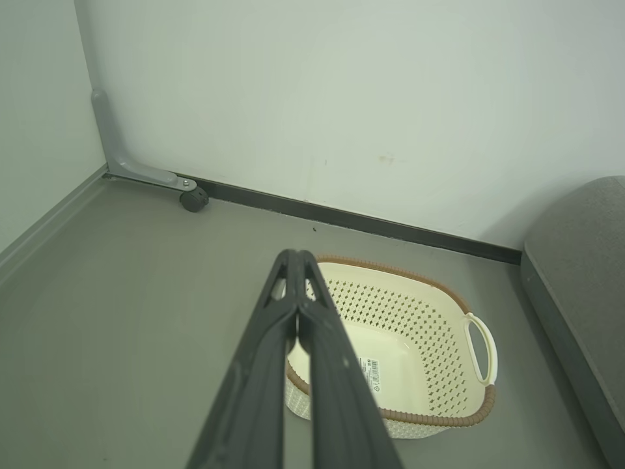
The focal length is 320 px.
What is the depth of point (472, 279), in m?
0.762
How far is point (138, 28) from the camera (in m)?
0.573
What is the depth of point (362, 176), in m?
0.722
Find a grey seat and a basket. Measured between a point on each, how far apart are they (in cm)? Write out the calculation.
Grey seat: pixel (614, 264), depth ≈ 50.3 cm
Basket: pixel (406, 318), depth ≈ 58.4 cm
Difference across the image ≈ 34.2 cm
Depth difference = 58.4 − 50.3 = 8.1 cm
Total distance = √(difference across the image² + depth difference²) = √(34.2² + 8.1²) = 35.1 cm
